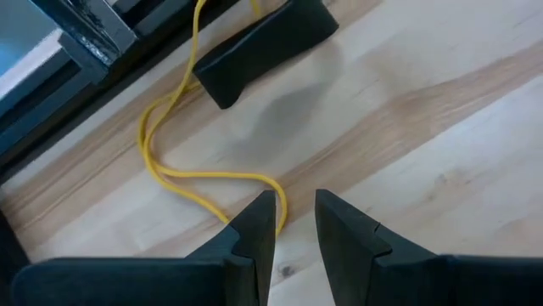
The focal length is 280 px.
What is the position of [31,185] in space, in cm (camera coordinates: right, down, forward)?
(-12.6, 1.6, 14.2)

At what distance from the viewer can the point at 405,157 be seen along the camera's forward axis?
0.372 ft

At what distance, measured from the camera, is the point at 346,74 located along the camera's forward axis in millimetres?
116

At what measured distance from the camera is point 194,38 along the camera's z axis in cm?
12.0

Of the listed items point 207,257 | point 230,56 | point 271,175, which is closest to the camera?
point 207,257

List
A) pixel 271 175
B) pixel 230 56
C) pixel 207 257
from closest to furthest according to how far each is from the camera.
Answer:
pixel 207 257
pixel 230 56
pixel 271 175

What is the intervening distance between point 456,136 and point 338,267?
0.07 meters

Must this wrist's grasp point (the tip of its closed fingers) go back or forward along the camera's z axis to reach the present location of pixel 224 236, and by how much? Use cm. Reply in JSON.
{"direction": "back", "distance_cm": 4.3}

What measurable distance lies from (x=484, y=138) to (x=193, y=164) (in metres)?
0.12

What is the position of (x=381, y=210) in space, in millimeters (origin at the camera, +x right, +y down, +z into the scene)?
(46, 23, 116)

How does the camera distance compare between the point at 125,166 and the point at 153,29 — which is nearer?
the point at 153,29

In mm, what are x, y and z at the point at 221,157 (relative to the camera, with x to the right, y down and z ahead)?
(-23, 1, 125)

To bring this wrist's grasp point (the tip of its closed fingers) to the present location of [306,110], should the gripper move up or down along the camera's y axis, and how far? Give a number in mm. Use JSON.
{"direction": "up", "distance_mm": 38}

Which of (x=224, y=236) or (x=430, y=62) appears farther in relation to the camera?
(x=430, y=62)

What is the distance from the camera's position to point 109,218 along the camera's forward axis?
0.445 feet

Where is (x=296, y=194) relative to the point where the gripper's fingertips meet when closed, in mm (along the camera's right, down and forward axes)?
(0, -2, 11)

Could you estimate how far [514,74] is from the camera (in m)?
0.11

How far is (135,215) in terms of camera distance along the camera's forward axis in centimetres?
13.3

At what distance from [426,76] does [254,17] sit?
0.251ft

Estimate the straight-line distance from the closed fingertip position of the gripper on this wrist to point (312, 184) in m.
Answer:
0.01

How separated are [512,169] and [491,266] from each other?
98 millimetres

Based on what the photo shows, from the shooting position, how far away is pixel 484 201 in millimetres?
109

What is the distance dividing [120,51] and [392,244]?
11.2 centimetres

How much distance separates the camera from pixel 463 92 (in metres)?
0.11

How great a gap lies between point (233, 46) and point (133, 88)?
62 millimetres

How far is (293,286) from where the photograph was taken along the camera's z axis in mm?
123

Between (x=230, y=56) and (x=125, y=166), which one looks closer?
(x=230, y=56)
